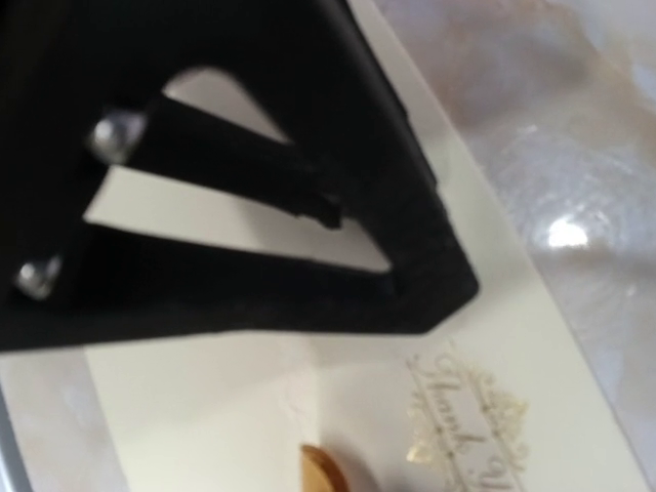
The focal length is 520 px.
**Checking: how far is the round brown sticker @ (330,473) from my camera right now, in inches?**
4.0 in

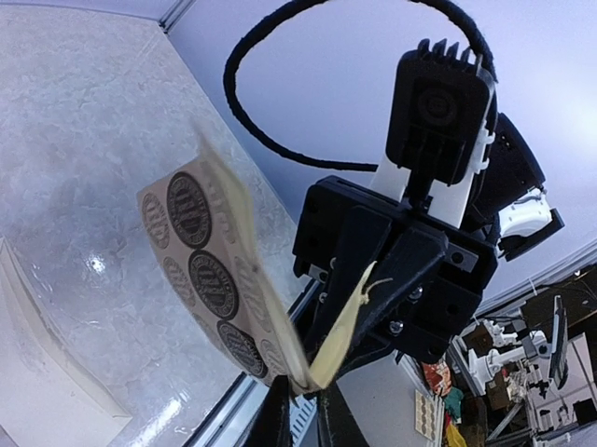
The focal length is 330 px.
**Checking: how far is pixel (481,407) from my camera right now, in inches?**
108.8 in

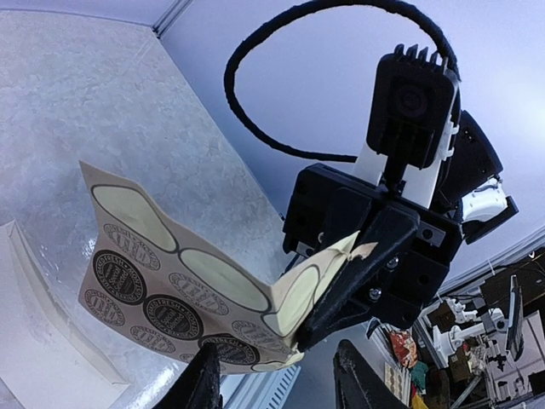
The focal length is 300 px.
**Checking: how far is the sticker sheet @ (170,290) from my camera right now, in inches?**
3.9 in

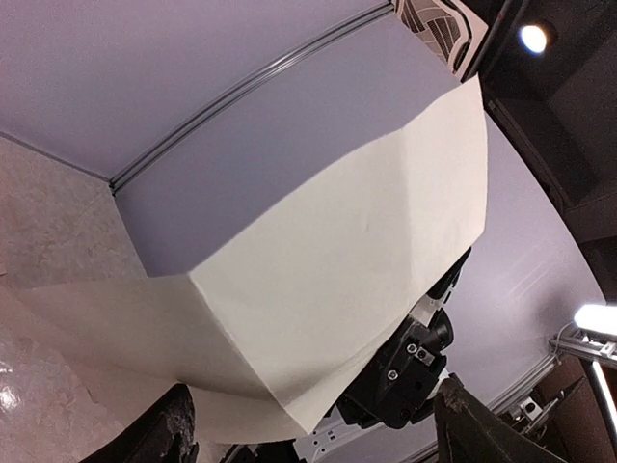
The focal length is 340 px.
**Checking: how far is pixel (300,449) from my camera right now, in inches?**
19.0 in

